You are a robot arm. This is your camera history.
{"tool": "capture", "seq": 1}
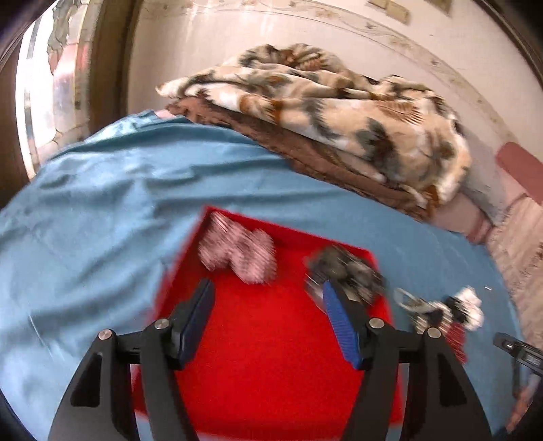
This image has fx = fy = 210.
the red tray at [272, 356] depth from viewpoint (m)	0.17
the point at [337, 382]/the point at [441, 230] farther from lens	point at [441, 230]
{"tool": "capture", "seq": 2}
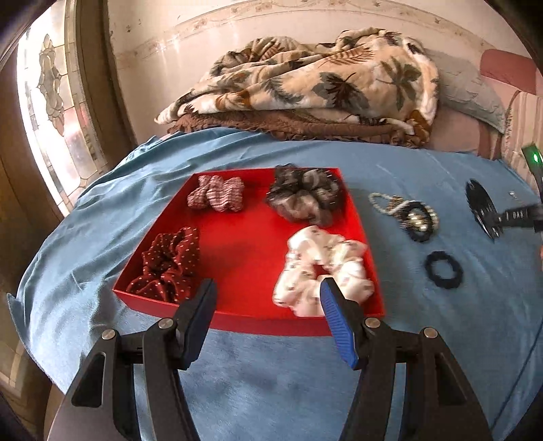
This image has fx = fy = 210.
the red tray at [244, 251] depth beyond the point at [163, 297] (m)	0.07
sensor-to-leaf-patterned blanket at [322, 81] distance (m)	0.42
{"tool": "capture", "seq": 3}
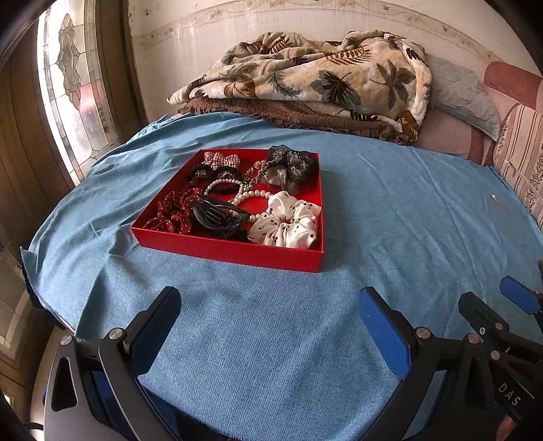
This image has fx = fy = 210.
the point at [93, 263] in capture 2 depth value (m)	0.22
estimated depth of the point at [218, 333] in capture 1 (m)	0.17
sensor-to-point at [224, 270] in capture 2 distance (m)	0.21
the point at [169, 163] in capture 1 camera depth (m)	0.37
